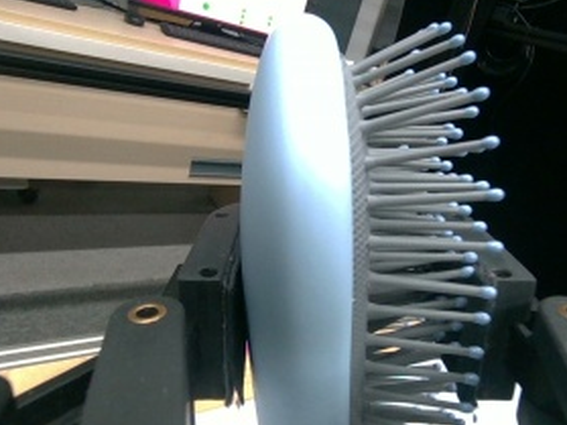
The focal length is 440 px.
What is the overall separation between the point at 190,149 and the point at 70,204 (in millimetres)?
653

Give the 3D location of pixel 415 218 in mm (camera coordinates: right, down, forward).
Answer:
(27, 1, 88)

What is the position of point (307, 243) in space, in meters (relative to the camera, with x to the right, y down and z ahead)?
(0.004, 0.005, 0.068)

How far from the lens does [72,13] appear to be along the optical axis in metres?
1.229

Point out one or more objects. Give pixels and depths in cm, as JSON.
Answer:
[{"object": "hairbrush", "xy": [307, 245], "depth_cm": 6.8}]

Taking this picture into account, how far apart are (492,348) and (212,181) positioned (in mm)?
1429

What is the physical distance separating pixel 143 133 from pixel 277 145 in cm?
128.9

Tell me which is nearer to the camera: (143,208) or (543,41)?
(543,41)

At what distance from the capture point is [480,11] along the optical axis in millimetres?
1203

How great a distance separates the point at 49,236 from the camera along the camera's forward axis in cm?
149.8

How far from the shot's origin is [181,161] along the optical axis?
1384mm

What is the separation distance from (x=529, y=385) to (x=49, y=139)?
4.254ft

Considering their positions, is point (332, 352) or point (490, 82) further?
point (490, 82)

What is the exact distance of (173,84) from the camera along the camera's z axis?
921 millimetres

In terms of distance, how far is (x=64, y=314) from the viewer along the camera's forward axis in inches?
48.21

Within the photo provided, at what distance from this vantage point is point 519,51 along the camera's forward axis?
1232 mm

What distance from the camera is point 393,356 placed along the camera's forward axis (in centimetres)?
8.2

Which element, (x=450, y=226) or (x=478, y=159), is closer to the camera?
(x=450, y=226)
